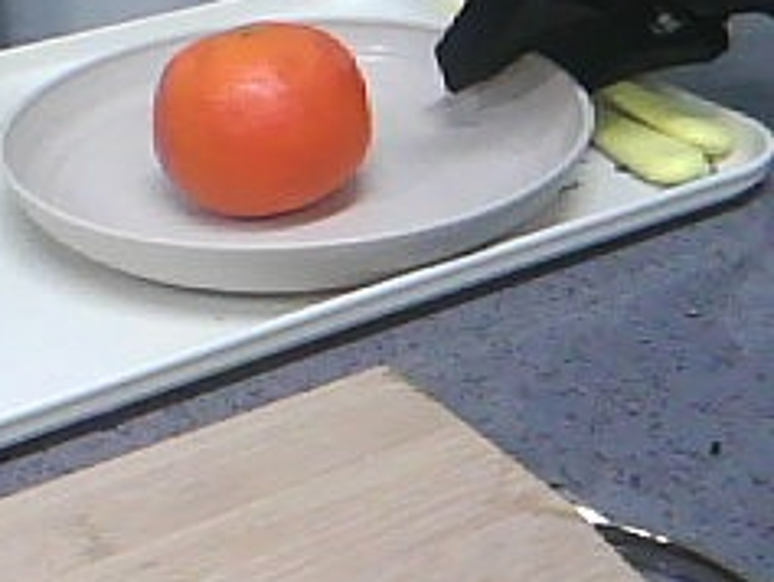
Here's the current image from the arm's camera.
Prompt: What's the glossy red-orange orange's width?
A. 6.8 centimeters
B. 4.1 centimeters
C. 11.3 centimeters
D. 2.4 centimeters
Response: A

